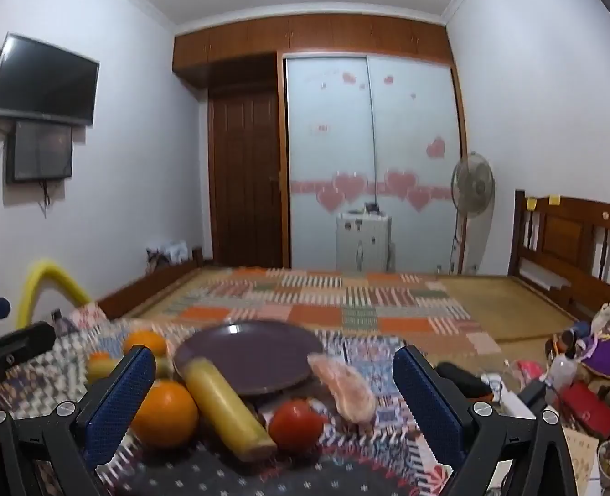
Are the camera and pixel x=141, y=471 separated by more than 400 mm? No
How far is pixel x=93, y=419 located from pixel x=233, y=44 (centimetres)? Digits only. 276.2
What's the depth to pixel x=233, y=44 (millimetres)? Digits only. 1994
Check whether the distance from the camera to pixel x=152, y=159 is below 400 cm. Yes
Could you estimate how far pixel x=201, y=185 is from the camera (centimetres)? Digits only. 288.1
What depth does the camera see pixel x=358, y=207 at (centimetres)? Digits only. 221.2
